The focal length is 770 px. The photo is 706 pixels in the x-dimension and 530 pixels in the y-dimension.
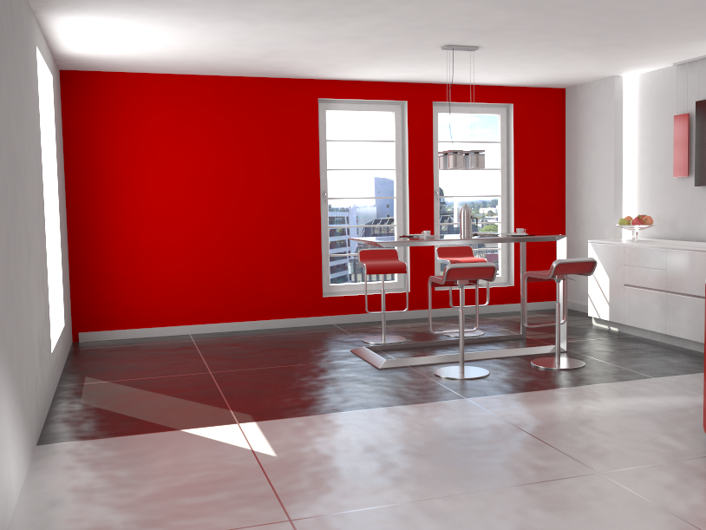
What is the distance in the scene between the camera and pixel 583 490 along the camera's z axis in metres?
3.43

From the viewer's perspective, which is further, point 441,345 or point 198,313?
point 198,313

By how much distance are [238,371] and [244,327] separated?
77.6 inches

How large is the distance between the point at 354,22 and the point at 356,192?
305cm

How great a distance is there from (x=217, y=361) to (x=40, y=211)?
2.04 meters

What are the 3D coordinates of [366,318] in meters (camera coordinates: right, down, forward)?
(0.15, 0.59, 8.40)

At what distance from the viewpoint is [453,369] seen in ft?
19.4

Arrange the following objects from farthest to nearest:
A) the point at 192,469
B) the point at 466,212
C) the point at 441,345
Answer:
the point at 441,345 > the point at 466,212 > the point at 192,469

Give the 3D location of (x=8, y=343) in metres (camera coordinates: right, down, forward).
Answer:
(-1.52, 0.35, 3.47)

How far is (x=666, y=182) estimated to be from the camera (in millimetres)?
7610

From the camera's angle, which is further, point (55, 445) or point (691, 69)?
point (691, 69)

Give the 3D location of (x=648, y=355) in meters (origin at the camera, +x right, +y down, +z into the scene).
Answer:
(2.45, 0.75, 6.29)

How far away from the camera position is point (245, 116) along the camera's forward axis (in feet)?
25.9

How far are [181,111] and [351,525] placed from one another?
18.1ft

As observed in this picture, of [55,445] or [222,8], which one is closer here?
[55,445]

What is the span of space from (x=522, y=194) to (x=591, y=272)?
309cm

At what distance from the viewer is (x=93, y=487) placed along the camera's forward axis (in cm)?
368

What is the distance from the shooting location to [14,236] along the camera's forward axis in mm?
3805

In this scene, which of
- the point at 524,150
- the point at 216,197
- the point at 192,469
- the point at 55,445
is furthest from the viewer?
the point at 524,150

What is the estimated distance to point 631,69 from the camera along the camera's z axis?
767 centimetres

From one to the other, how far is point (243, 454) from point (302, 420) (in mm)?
669

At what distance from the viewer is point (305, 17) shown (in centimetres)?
538

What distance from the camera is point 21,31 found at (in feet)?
14.6
